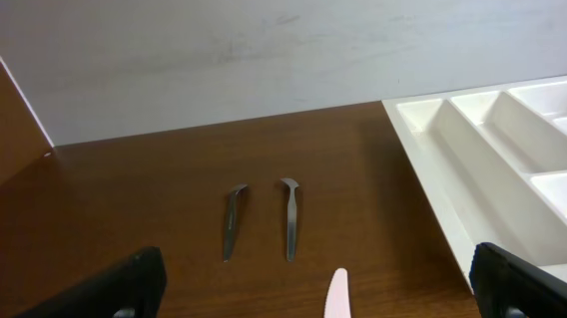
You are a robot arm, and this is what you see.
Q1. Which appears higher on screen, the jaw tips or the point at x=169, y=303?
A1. the jaw tips

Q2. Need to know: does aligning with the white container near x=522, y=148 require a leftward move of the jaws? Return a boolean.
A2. false

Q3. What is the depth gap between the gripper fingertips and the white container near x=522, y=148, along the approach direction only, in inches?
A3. 11.7 in

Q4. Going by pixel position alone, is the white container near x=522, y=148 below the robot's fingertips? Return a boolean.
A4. false

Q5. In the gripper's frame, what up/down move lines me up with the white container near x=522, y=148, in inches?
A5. down 4.3 in

